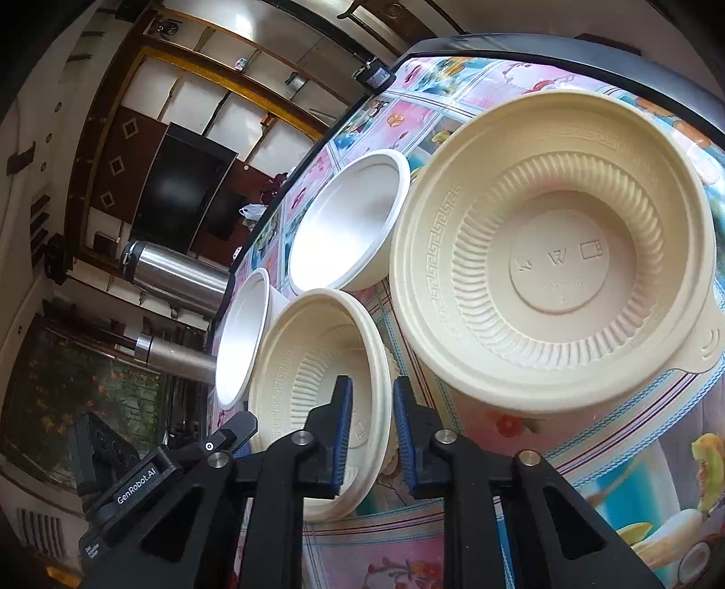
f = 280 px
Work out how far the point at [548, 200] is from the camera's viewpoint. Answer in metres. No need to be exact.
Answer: 0.12 metres.
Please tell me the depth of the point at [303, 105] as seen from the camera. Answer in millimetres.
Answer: 1677 millimetres.
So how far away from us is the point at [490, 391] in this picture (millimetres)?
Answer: 78 millimetres.
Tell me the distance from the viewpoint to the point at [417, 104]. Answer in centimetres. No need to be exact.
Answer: 27 centimetres.
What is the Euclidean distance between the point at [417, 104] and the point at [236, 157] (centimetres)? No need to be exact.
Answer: 218 centimetres.
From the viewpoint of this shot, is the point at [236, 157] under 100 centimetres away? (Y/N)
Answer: N.
